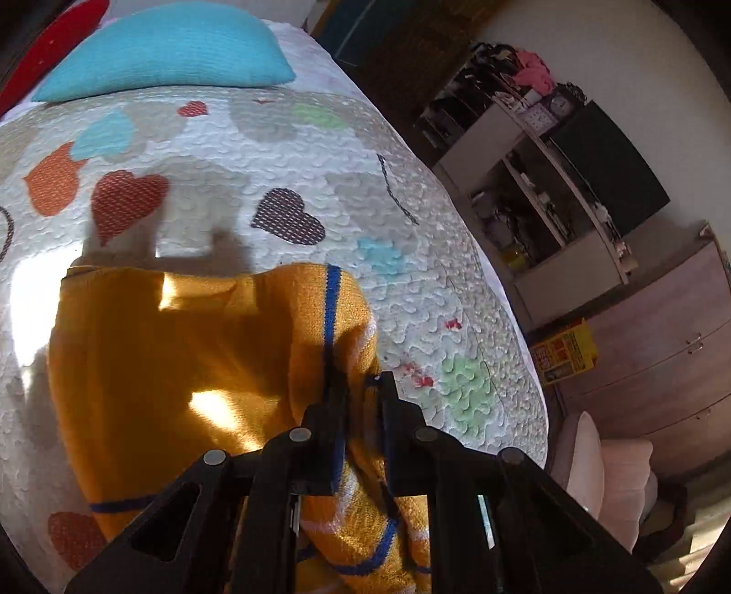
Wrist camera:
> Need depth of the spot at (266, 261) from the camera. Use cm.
The camera is 23.9 cm from the spot at (266, 261).
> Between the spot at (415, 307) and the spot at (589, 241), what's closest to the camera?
Looks like the spot at (415, 307).
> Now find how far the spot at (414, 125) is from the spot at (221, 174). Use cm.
My estimate is 228.3 cm.
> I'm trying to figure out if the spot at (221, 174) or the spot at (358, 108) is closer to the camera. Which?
The spot at (221, 174), I think.
